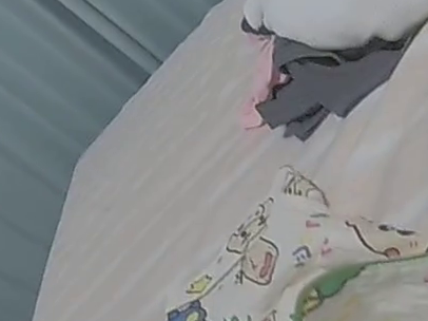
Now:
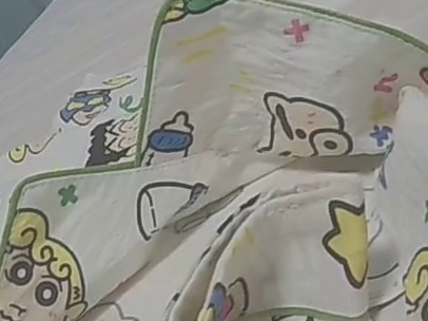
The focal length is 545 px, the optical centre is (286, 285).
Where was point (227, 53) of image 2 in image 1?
[367, 309]
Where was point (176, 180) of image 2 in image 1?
out of view
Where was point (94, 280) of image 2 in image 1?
out of view
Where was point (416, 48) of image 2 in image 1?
out of view
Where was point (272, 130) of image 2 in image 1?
out of view
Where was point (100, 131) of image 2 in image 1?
out of view
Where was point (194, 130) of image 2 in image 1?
out of view
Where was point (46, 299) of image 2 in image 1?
out of view
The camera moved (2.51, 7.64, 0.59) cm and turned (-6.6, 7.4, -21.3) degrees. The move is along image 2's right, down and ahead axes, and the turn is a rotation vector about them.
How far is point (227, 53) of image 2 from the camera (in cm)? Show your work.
Match in image 1: (367, 309)
Lens distortion: too large to triangulate
Depth by eye ≈ 18.7 cm
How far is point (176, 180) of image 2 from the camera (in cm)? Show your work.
Match in image 1: out of view, so can't triangulate
Depth by eye ≈ 21.0 cm
